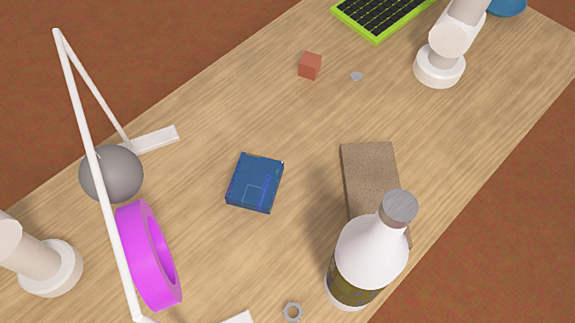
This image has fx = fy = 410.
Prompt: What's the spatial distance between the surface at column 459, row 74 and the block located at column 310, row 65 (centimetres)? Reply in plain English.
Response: The block located at column 310, row 65 lies at a distance from the surface at column 459, row 74 of about 27.5 centimetres.

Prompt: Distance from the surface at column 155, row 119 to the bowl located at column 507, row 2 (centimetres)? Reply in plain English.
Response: The real-world distance between the bowl located at column 507, row 2 and the surface at column 155, row 119 is approximately 77.2 centimetres.

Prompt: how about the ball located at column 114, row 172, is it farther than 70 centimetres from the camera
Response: nope

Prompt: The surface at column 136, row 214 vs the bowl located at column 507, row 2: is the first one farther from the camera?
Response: nope

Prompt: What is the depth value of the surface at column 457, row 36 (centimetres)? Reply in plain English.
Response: The surface at column 457, row 36 sits 67.3 centimetres from the camera.

